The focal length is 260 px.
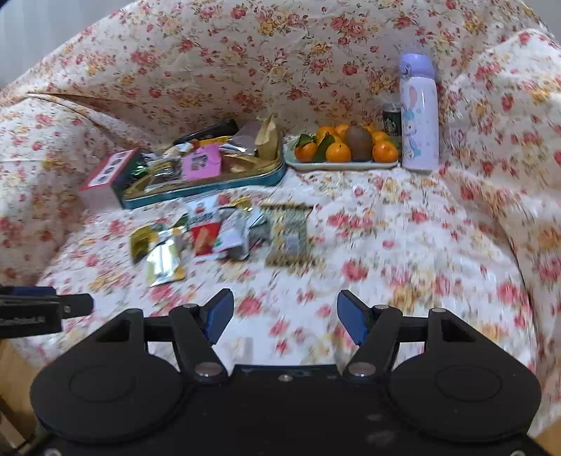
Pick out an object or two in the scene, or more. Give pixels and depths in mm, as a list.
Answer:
- dark can (392, 119): 401 mm
- silver-yellow packet (165, 261): 279 mm
- kiwi (361, 145): 394 mm
- lilac bottle (419, 112): 332 mm
- red-and-white packet (203, 228): 291 mm
- patterned packet (289, 235): 250 mm

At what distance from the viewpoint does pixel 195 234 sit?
297 mm

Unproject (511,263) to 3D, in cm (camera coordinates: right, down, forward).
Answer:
(24.2, 3.6, 20.3)

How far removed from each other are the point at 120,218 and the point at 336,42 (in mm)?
471

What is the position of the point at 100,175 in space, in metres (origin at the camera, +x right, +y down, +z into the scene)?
(-0.364, -0.107, 0.409)

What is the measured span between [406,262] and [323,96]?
342 millimetres

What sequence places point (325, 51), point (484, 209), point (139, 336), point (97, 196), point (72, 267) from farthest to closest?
point (97, 196) → point (325, 51) → point (72, 267) → point (484, 209) → point (139, 336)

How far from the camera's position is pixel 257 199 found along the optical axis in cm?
36.4

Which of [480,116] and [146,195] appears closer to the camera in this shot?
[480,116]

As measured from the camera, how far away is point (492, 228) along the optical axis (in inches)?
10.04

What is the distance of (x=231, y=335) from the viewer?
8.56 inches

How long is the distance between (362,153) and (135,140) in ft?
1.579

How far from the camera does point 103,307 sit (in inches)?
9.89

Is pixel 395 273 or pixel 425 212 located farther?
pixel 425 212

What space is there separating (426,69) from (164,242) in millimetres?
447

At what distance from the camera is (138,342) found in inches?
2.41

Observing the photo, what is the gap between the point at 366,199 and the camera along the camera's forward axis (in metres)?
0.333

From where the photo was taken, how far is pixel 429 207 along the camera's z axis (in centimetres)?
30.8
